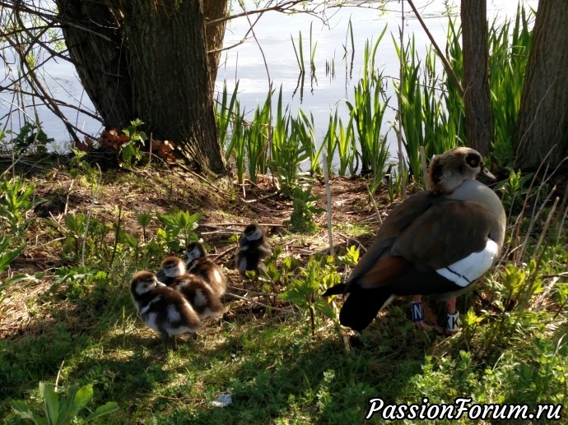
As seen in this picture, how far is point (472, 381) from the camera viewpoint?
11.5 ft

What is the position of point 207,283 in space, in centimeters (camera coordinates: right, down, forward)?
(-49, 45, 455)

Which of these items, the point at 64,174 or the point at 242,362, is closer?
the point at 242,362

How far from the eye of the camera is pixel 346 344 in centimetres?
395

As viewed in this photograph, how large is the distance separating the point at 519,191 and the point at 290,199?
7.23 ft

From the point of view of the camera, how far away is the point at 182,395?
3.69m

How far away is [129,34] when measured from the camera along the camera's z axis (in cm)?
644

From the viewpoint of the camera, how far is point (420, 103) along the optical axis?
22.0 ft

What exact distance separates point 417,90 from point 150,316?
12.1 feet

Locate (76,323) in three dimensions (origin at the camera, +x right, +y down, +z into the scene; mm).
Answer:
(-1298, 694, 4457)

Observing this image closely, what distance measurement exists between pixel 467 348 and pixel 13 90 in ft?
15.0

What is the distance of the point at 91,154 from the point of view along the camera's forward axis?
6.59 m

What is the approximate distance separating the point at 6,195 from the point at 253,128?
2.88 m

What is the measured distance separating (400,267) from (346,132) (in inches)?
165

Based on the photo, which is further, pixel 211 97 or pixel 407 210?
pixel 211 97

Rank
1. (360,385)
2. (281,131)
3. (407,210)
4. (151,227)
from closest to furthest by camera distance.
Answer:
(360,385) → (407,210) → (151,227) → (281,131)

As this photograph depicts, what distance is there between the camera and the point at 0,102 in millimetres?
7922

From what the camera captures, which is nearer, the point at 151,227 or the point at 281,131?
the point at 151,227

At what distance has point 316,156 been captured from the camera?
25.3ft

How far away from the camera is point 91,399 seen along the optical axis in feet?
11.8

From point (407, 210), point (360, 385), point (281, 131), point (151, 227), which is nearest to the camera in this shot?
point (360, 385)

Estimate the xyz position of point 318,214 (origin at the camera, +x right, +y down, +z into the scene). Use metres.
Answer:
(0.31, 0.02, 6.54)

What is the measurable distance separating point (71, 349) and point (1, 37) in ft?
11.8
